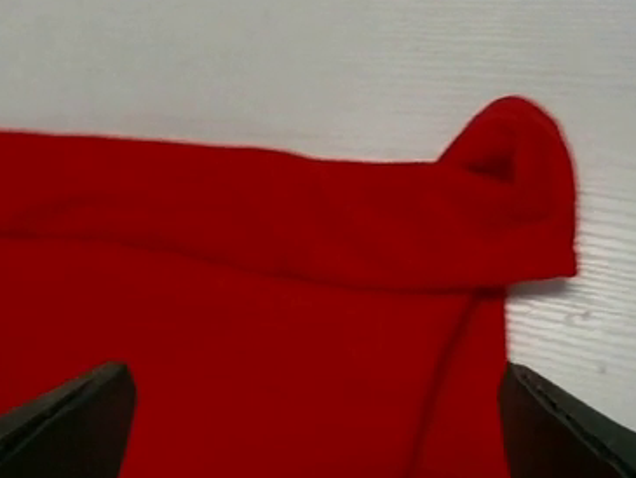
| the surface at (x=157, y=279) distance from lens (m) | 0.321 |
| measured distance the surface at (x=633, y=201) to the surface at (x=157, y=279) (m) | 0.211 |
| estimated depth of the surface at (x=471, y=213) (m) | 0.290 |
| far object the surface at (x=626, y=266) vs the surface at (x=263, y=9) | surface at (x=263, y=9) |
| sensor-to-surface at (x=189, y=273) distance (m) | 0.318 |
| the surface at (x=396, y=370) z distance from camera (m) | 0.285 |
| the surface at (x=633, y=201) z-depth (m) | 0.276 |
